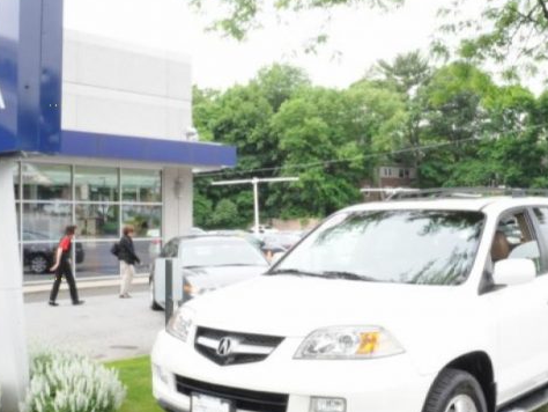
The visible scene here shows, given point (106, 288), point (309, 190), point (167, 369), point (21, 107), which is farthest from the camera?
point (309, 190)

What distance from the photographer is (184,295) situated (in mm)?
11193

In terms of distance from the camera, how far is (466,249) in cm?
485

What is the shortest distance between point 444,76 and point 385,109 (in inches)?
2405

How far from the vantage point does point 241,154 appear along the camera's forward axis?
71.3 m

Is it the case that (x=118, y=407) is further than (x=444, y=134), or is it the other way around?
(x=444, y=134)

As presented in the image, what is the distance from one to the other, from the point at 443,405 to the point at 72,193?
17851mm

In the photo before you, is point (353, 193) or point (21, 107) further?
point (353, 193)

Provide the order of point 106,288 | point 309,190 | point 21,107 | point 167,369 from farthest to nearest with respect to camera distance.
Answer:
point 309,190 > point 106,288 > point 21,107 > point 167,369

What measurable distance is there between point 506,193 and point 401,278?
5.30ft

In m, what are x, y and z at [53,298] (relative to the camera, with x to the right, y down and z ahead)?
(-4.40, 1.84, 14.78)

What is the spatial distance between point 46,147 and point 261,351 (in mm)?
2604

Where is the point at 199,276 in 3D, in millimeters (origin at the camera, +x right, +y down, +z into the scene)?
(-1174, 1103, 11626)

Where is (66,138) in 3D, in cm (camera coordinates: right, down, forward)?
(-503, -164, 1797)

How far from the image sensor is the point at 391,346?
386cm

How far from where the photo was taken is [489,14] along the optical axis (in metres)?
11.8

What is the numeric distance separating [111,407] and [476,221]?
307cm

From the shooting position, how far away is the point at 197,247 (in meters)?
12.8

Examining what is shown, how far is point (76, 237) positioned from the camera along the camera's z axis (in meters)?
20.7

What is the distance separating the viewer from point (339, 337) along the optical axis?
3.87 meters

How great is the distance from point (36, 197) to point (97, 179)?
2.03 meters

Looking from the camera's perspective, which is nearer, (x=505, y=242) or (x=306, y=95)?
(x=505, y=242)

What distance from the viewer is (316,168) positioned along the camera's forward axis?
67230 millimetres
